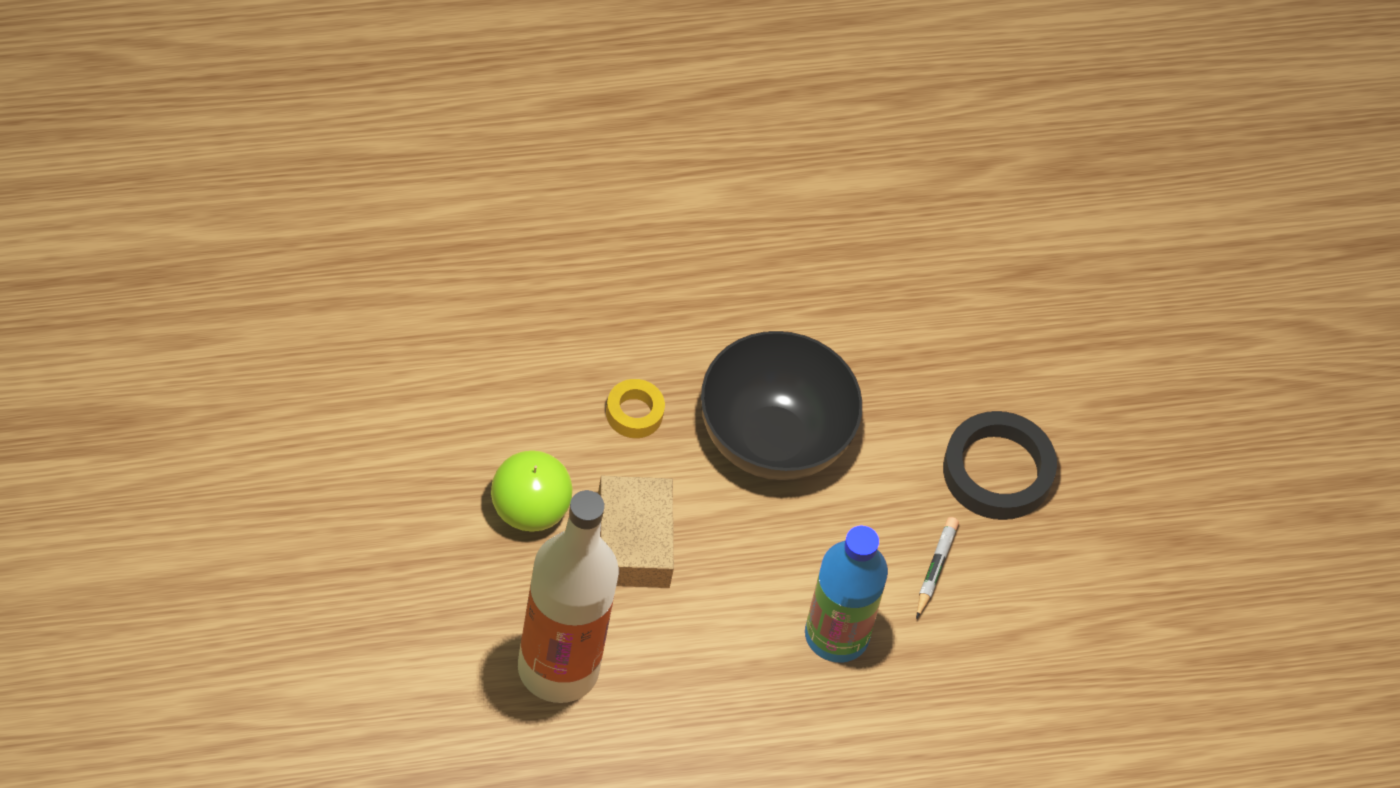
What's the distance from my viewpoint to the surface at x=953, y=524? 4.92 metres.
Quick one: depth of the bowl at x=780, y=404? 4.97 metres.
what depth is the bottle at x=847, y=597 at 4.74 metres.
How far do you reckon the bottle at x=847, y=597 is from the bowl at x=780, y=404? 0.30 metres.
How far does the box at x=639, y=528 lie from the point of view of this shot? 4.85 metres.
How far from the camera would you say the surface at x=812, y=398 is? 4.97 metres.
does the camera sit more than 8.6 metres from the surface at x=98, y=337 No.
